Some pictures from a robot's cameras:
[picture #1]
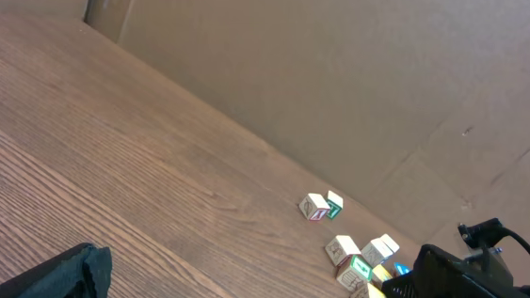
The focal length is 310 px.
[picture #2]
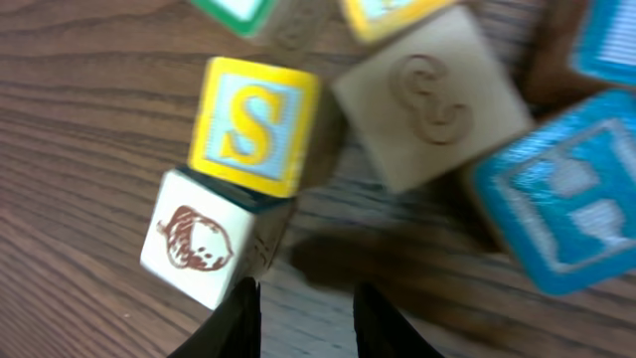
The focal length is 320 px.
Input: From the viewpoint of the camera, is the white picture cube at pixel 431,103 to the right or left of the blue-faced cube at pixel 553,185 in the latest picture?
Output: left
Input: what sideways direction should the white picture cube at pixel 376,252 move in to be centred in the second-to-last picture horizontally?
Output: left
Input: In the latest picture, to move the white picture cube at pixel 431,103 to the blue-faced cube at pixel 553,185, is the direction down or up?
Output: down
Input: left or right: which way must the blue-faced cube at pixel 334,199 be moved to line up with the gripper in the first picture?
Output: left
